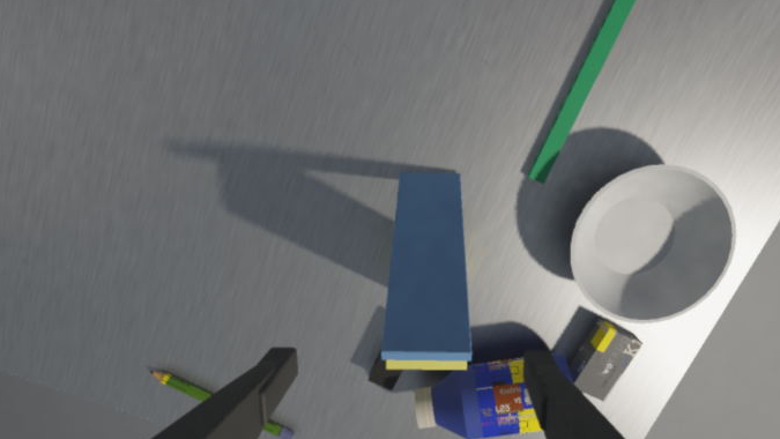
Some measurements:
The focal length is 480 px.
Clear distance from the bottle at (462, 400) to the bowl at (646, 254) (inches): 2
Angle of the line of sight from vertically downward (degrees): 13
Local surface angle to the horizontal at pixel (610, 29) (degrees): 1
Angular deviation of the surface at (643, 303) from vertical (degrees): 33
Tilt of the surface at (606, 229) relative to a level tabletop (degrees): 0
